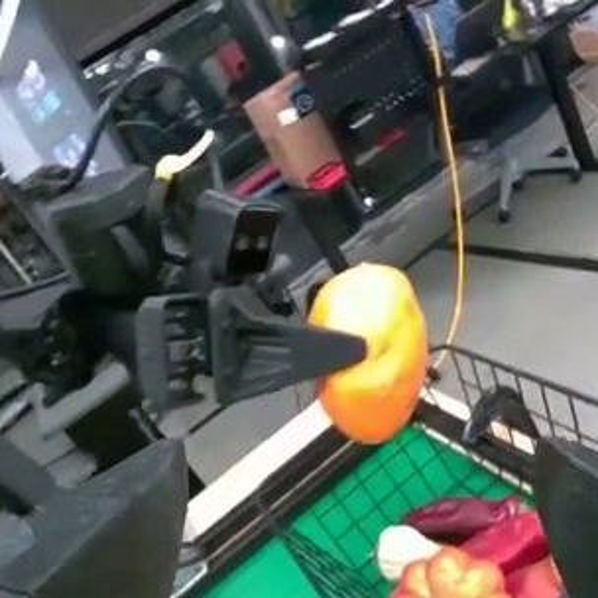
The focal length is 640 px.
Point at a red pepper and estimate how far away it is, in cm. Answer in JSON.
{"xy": [510, 543], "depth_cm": 46.6}
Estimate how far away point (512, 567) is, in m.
0.456
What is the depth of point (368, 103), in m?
2.453
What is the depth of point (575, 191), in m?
3.245
